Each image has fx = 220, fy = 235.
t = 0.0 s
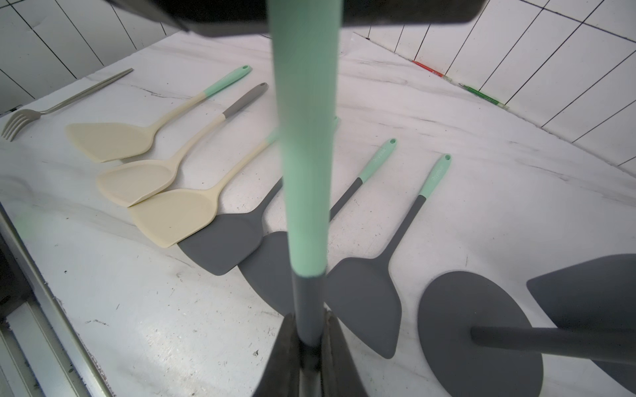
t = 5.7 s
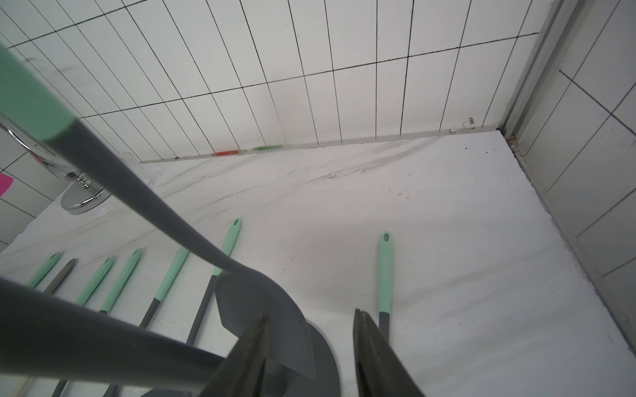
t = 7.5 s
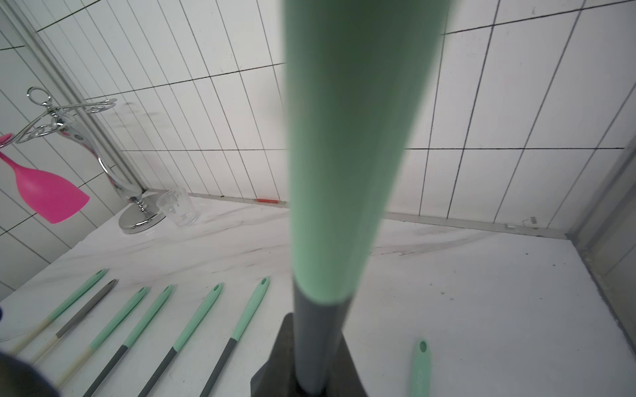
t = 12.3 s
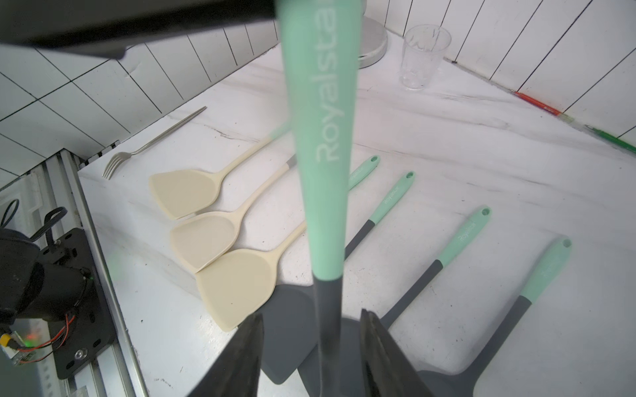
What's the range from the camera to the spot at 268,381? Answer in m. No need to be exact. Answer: 0.26
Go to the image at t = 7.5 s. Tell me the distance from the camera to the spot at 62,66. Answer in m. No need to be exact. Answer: 0.62
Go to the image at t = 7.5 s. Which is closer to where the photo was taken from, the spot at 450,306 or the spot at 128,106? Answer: spot at 450,306
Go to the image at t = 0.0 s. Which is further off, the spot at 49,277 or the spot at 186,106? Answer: spot at 186,106
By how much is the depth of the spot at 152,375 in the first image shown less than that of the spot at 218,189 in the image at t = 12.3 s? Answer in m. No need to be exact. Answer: 0.14
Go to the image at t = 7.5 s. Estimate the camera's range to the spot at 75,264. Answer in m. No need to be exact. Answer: 0.57
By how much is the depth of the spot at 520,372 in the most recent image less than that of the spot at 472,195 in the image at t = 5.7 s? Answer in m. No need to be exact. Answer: 0.10
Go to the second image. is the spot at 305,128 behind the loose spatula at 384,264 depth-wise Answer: yep
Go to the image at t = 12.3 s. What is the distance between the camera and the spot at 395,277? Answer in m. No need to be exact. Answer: 0.29
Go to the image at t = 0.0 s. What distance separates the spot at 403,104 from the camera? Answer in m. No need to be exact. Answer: 0.44
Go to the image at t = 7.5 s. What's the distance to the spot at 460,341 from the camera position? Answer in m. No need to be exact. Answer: 0.29
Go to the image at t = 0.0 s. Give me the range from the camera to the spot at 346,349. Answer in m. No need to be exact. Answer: 0.07
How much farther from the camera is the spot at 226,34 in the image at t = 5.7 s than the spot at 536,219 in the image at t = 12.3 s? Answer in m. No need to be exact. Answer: 0.09
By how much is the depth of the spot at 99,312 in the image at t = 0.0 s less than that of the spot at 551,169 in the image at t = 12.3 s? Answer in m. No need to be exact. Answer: 0.07
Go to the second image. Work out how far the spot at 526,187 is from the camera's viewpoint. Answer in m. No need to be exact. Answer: 0.33
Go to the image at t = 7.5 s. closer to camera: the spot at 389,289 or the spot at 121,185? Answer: spot at 389,289
